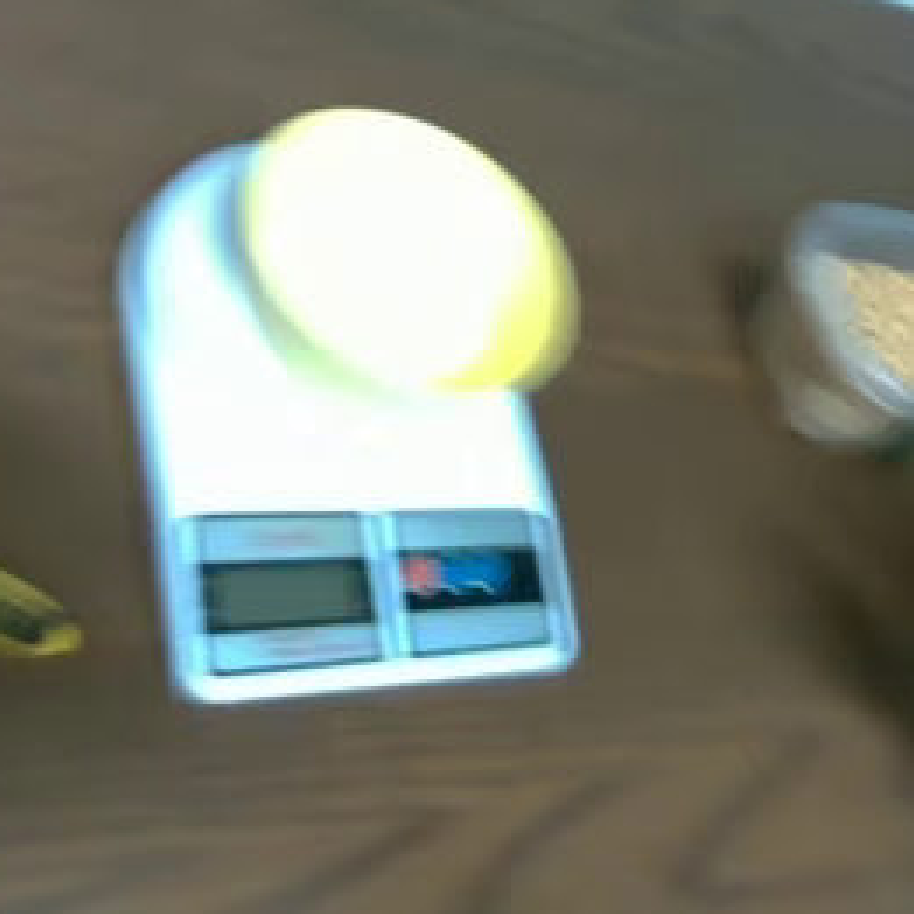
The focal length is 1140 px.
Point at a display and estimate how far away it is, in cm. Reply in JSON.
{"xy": [306, 590], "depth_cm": 39.3}
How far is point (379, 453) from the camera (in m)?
0.424
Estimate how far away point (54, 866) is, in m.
0.336
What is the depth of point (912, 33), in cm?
85.5
